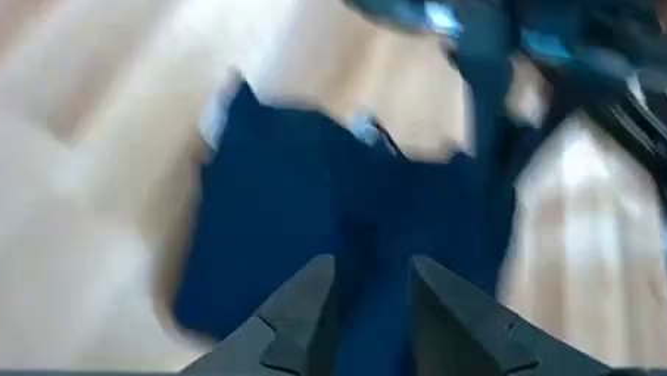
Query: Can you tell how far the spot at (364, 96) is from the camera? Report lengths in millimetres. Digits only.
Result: 325
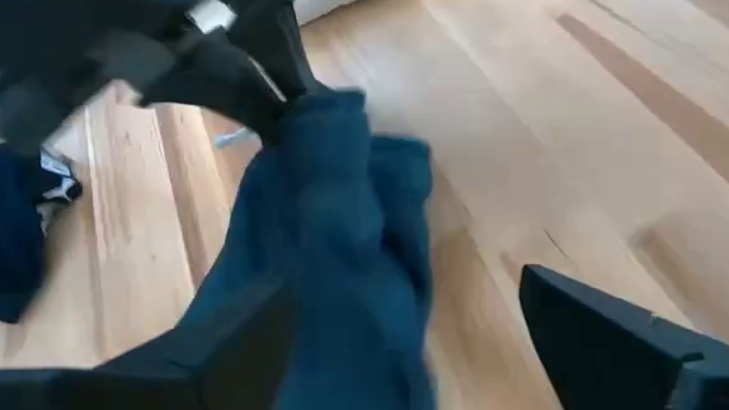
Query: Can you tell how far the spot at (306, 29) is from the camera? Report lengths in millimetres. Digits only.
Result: 300
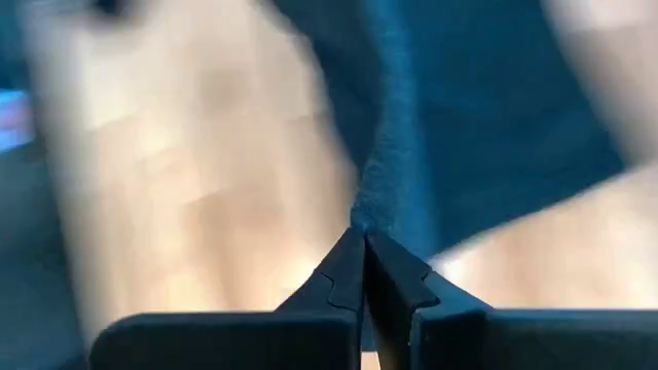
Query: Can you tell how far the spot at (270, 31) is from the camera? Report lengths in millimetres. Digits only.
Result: 295
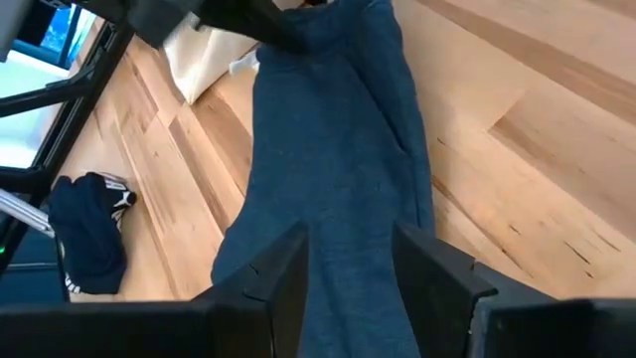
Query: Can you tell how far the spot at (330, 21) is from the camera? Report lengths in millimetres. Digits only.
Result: 234
